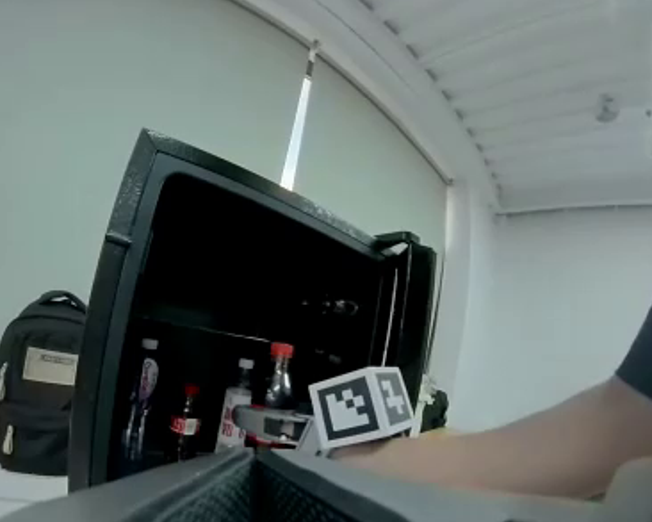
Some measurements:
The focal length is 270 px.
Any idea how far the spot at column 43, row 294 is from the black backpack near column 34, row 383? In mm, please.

268 millimetres.

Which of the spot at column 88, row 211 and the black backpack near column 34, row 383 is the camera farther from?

The spot at column 88, row 211.

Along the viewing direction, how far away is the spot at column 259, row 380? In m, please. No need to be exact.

0.51 metres.

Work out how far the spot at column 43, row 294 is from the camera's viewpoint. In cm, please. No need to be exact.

48 centimetres.

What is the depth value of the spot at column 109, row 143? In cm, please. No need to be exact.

76 centimetres.

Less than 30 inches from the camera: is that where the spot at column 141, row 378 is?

Yes.

